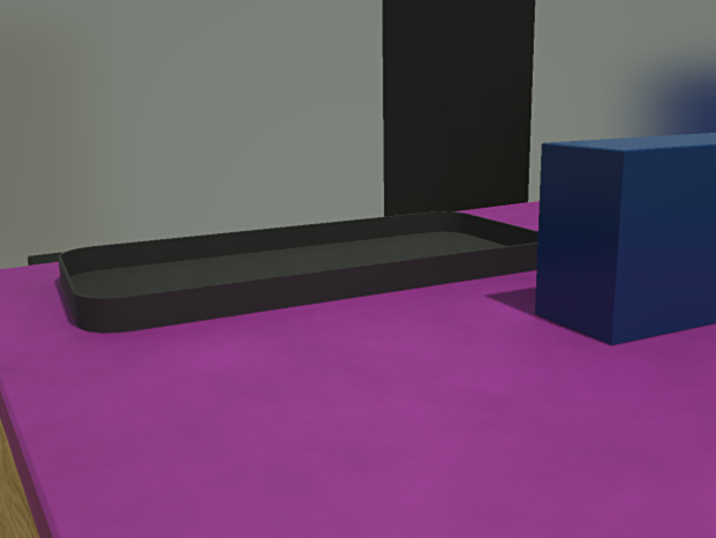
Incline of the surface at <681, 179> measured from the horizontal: 90°
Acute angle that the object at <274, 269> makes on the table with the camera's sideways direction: 26°
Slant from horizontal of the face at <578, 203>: 90°
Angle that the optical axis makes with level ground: 14°
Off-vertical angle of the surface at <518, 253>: 0°
